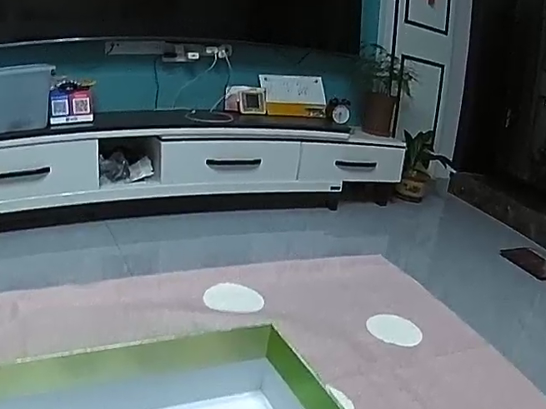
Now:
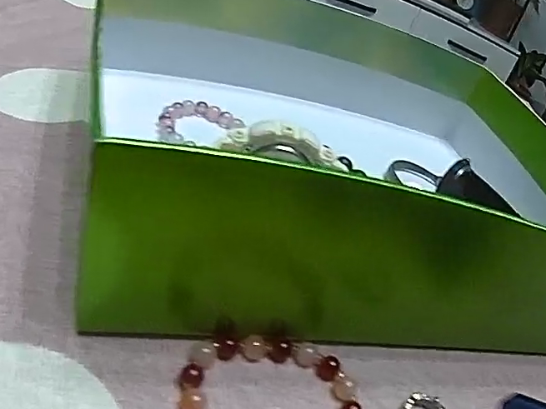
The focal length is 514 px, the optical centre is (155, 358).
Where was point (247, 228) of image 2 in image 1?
out of view
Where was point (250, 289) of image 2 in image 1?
out of view
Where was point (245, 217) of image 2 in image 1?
out of view
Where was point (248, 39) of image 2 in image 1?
[62, 393]
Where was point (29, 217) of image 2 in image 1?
out of view
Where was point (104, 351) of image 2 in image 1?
out of view
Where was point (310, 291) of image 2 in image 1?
out of view
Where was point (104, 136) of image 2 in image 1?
out of view
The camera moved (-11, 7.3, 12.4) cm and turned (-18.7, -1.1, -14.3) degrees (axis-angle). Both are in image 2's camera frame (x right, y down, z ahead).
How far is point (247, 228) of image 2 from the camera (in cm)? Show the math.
Same point in image 1: out of view, so can't triangulate
Depth: about 13.1 cm
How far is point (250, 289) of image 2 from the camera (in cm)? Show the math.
Same point in image 1: out of view, so can't triangulate
Depth: about 15.3 cm
